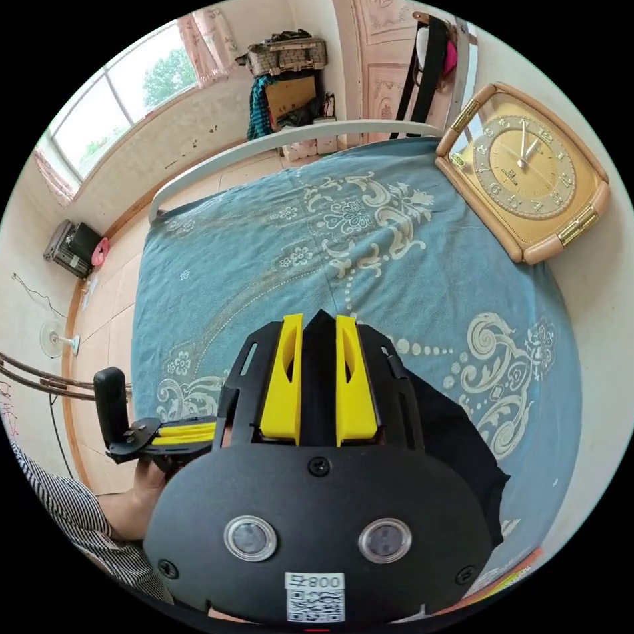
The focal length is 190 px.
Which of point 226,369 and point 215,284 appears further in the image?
point 215,284

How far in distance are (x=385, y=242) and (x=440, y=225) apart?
0.187 m

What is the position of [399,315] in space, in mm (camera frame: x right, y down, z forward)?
(168, -4, 361)

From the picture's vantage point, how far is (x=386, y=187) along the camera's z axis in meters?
0.480

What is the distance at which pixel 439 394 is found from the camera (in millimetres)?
285

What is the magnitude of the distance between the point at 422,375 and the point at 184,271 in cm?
67.3

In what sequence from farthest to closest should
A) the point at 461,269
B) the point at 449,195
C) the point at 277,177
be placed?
the point at 277,177 → the point at 449,195 → the point at 461,269

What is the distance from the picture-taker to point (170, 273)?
0.482m

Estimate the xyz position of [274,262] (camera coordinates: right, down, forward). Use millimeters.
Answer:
(-104, -134, 439)

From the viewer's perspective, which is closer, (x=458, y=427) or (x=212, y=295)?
(x=458, y=427)

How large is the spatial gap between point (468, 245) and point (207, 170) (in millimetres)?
3583

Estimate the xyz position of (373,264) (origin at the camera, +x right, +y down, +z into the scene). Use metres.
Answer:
(0.127, -0.120, 0.404)

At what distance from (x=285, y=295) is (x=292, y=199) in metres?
0.326

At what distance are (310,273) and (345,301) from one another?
102 mm

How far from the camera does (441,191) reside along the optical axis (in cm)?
45.4

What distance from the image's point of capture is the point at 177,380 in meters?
0.371

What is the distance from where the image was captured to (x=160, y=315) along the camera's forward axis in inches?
17.24

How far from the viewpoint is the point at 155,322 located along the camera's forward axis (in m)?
0.433

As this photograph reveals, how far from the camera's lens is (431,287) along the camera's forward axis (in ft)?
1.212

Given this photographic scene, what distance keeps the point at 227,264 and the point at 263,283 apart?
0.132 meters

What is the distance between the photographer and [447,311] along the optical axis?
34.7 cm

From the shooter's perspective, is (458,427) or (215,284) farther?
(215,284)

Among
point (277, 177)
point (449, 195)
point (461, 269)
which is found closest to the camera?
point (461, 269)
